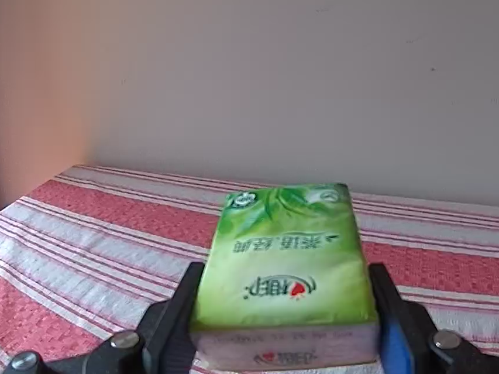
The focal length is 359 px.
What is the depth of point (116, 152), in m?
0.448
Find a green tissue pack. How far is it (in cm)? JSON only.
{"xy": [288, 272], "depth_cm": 10.2}
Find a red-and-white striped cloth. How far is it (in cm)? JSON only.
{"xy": [62, 248], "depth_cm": 27.2}
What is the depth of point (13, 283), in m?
0.221
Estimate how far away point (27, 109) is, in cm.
46.1
